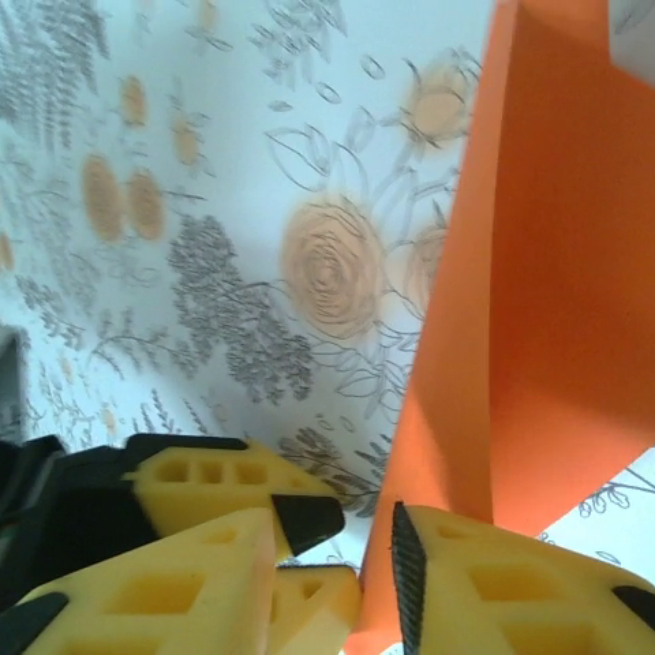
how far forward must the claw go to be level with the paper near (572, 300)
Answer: Approx. 25mm.
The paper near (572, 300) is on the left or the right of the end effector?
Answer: It's right for the paper near (572, 300).
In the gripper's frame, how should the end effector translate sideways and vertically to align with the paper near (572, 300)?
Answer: Shift 46mm right and 33mm up.
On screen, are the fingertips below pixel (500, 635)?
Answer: No.
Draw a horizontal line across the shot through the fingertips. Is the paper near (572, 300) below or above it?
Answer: The paper near (572, 300) appears above the fingertips in the shot.
